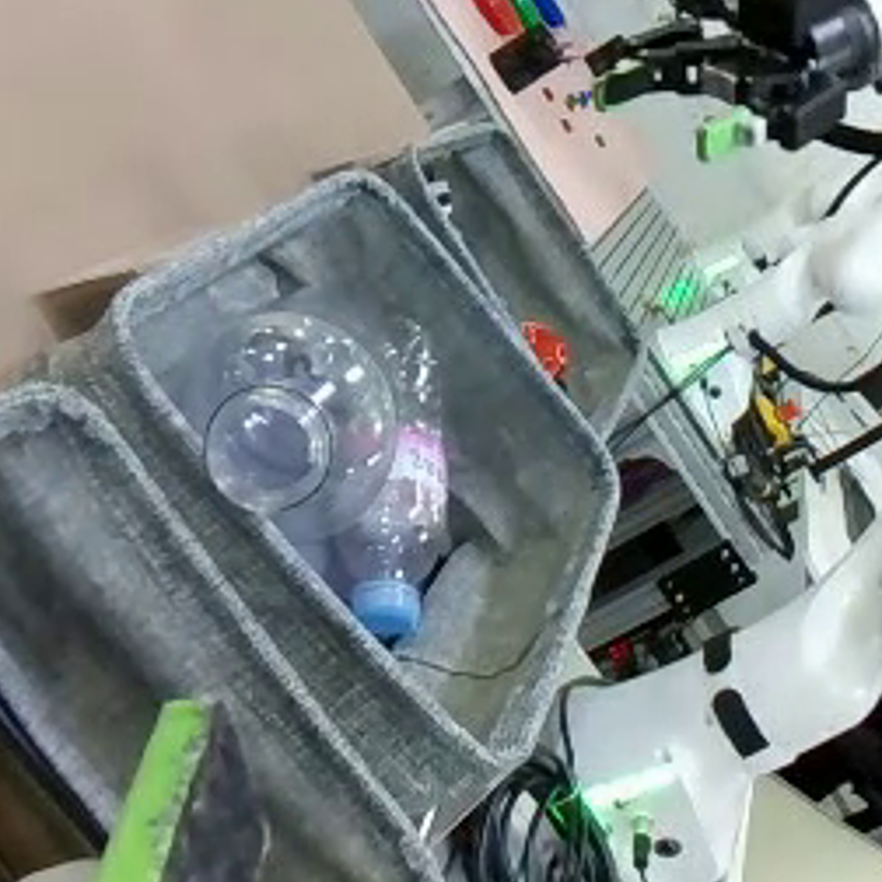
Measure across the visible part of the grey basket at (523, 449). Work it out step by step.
Physical span ~ 22.3 cm
Edge pixels: (202, 245), (552, 687)
Span in the image = sqrt((552 - 202)**2 + (687 - 245)**2) = 564 px
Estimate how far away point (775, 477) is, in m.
2.313
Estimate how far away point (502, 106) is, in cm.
192.8
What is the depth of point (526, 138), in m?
1.991
